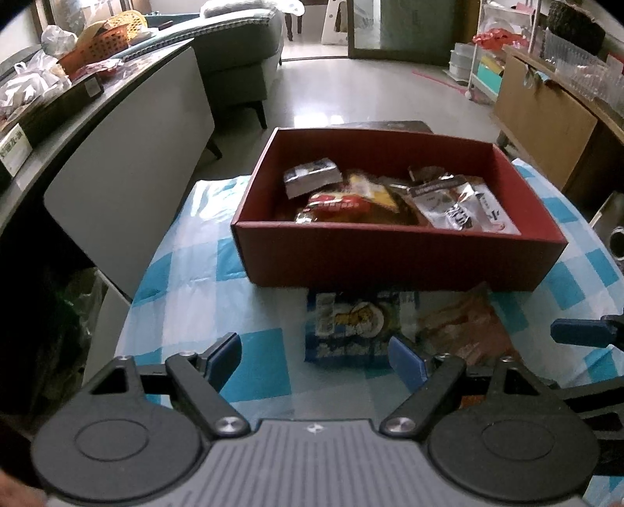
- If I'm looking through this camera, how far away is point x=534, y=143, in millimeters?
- The depth is 549 mm.
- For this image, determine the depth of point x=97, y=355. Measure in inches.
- Its depth is about 11.2 in.
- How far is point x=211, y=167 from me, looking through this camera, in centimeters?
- Looks like 78.6 cm.
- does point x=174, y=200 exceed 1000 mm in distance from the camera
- No
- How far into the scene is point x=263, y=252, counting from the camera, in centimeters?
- It's roughly 21.6 cm from the lens.
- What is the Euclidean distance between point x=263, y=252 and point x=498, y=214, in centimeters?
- It comes to 24.3 cm.
